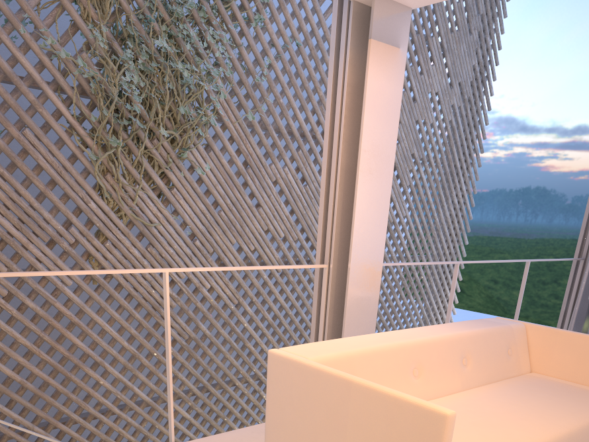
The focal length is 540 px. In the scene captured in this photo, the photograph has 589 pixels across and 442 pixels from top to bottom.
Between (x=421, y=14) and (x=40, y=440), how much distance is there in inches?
152

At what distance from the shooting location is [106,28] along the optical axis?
290cm

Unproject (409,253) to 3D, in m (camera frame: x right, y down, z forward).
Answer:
(0.97, 0.26, 4.89)

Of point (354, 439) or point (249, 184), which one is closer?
point (354, 439)

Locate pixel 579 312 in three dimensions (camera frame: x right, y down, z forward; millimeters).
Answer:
(1473, 444, 2865)

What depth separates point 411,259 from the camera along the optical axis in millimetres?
5037

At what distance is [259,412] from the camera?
12.3 feet

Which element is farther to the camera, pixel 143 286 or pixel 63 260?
pixel 143 286

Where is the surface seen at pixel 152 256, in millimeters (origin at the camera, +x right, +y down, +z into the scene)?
(-761, 180, 3076)

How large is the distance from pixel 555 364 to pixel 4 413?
7.79 ft

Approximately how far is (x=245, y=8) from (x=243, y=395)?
2162mm

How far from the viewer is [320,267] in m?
1.80

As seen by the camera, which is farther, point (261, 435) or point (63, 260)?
point (63, 260)

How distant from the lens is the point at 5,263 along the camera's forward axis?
2.51 metres

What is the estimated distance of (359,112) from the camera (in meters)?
1.84

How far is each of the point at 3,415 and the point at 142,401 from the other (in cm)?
78

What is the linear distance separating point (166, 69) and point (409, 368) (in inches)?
87.4

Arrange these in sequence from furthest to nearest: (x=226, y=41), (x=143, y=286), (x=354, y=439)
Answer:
(x=226, y=41), (x=143, y=286), (x=354, y=439)

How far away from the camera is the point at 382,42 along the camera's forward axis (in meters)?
1.76

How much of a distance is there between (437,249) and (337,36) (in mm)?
3766

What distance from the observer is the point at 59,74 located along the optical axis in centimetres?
273

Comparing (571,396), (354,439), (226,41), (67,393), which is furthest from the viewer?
(226,41)

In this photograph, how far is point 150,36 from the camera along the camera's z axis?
3.01 meters
